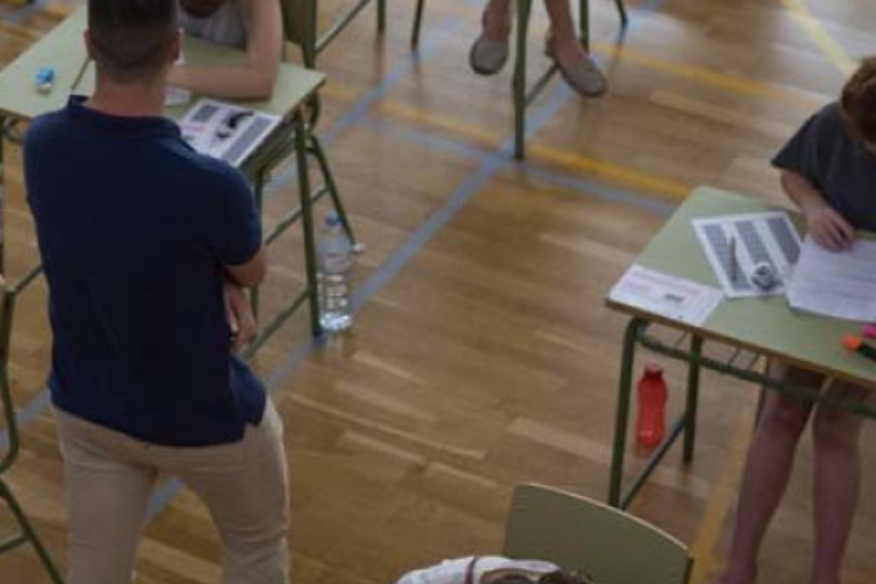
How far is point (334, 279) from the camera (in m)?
6.215
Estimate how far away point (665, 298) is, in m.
4.801
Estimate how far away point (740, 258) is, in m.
4.949
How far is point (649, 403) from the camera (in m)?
5.629
